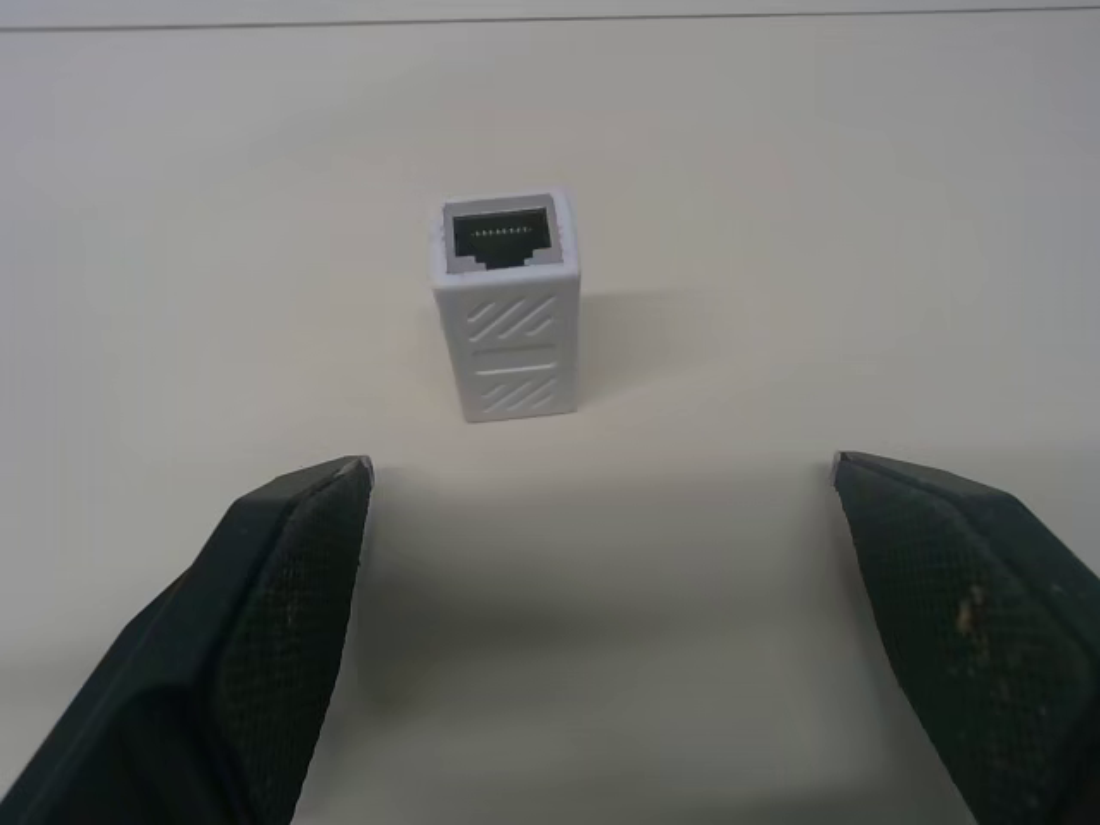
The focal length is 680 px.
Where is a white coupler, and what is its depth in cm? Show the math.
Position in the image: (506, 306)
Endpoints: (441, 314), (577, 301)
Size in pixels = √((577 − 441)² + (314 − 301)²) = 137 px
Actual size ≈ 1.8 cm
Depth = focal length × actual size / size in pixels = 680 × 1.8 / 137 = 8.9 cm
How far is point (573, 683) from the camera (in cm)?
9.1
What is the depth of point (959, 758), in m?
0.069
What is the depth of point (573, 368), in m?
0.103
